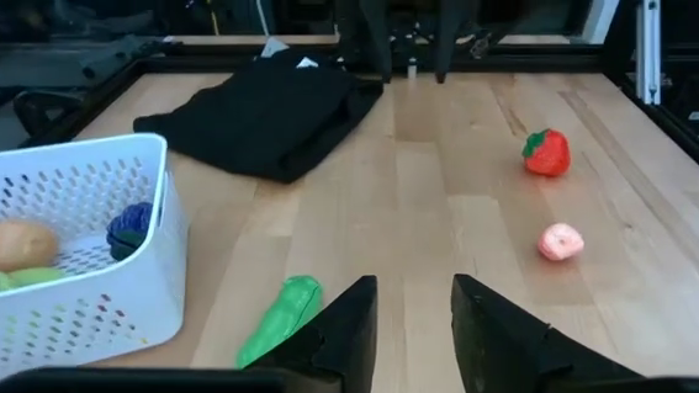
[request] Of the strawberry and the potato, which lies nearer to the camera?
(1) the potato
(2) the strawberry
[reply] (1) the potato
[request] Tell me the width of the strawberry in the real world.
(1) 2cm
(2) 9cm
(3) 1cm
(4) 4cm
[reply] (4) 4cm
